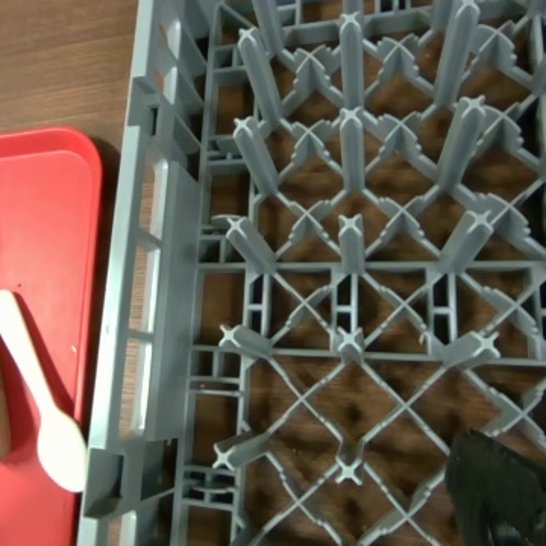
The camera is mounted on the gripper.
Turn this picture through a full turn: is the red tray at x=28, y=173 then on the left or right of it? -> left
Imagine arms parked at each side of the frame. Which arm, right or left, would need to stretch more to reach the red tray at x=28, y=173? -> right
